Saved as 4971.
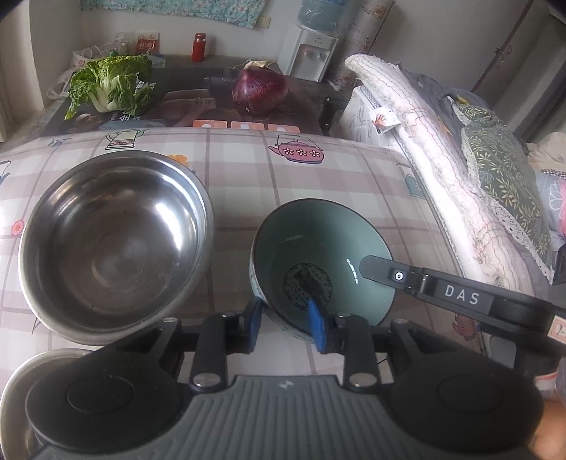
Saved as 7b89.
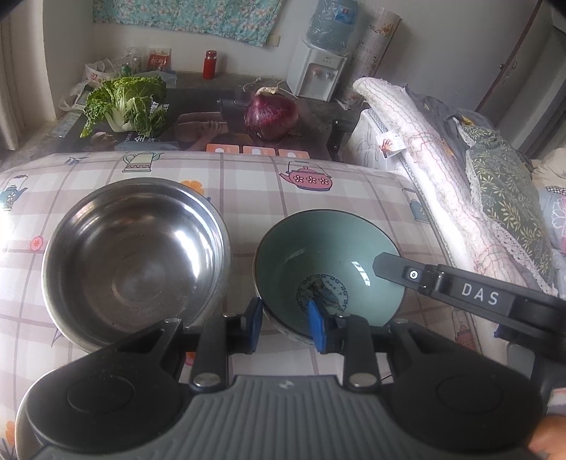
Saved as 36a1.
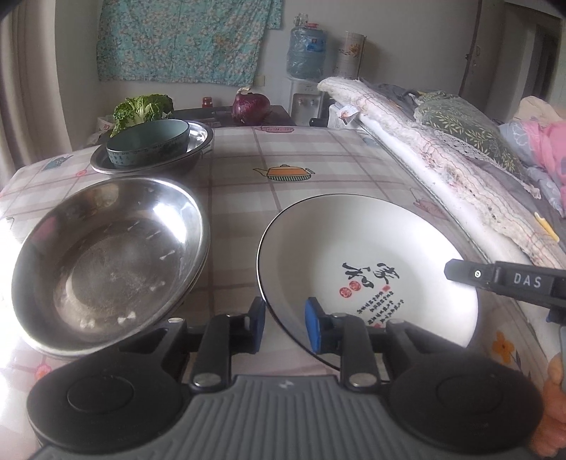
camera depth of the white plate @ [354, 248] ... 223 millimeters
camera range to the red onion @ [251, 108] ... 561 millimeters
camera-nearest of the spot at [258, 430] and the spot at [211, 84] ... the spot at [258, 430]
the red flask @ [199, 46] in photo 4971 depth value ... 1273 millimeters
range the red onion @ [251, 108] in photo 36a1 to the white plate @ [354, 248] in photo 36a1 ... 484 millimeters
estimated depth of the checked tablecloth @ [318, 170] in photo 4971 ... 321 millimeters
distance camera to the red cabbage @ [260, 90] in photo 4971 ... 380 millimeters
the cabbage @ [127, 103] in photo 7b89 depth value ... 334 millimeters
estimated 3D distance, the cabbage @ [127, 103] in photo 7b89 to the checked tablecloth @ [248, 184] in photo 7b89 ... 265 millimeters
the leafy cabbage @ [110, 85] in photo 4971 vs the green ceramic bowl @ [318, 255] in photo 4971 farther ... the leafy cabbage
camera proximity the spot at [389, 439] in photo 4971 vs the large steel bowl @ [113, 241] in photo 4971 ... the spot at [389, 439] in photo 4971
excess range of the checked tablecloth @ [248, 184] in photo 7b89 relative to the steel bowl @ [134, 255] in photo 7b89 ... 100 millimeters
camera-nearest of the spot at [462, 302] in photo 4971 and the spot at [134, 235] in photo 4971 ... the spot at [462, 302] in photo 4971
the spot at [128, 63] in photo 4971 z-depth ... 308 millimeters
